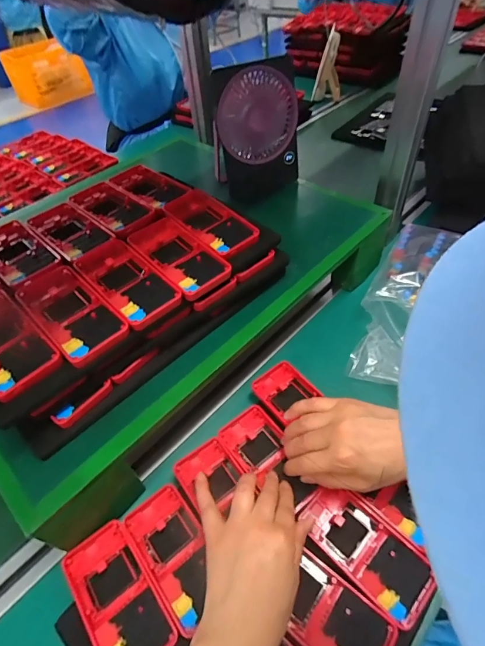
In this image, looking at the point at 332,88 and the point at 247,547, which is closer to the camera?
the point at 247,547

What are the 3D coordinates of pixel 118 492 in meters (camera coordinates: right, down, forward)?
(-0.127, 0.174, 0.388)

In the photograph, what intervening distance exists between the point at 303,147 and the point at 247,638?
3.467 feet

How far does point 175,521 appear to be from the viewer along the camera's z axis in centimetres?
39.5

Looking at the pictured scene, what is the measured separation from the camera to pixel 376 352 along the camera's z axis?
0.499 metres

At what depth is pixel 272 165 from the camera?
2.104ft

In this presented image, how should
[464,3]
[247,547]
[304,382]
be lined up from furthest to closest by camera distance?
[464,3]
[304,382]
[247,547]

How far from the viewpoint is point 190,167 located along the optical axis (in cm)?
80.6

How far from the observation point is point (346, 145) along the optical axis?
3.321 feet

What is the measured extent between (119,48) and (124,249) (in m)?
0.998

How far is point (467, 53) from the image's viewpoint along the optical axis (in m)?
1.518

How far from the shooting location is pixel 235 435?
1.477 ft

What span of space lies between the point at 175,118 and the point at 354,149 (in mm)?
574

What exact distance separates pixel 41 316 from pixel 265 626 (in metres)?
0.330

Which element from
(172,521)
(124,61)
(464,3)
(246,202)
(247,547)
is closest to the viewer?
(247,547)

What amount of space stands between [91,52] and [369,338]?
114.0cm

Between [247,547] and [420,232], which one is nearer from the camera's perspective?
[247,547]

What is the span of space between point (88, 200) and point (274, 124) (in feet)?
1.082

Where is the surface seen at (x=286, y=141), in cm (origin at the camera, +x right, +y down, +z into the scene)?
(7.3, -29.9, 62.4)

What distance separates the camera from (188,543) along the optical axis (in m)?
0.380

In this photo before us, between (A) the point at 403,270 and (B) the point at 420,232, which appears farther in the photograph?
(B) the point at 420,232

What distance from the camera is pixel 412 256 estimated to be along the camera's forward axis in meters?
0.596

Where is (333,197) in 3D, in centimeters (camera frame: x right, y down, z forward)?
(15.0, -20.7, 62.3)
